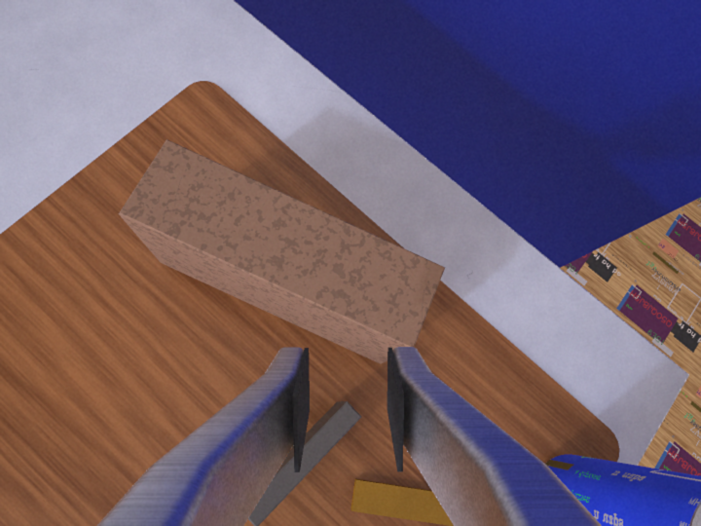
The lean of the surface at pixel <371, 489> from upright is 90 degrees.
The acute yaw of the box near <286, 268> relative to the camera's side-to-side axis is 24 degrees.
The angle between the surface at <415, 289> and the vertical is 90 degrees.
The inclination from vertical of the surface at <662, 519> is 0 degrees.
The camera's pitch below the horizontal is 72 degrees.
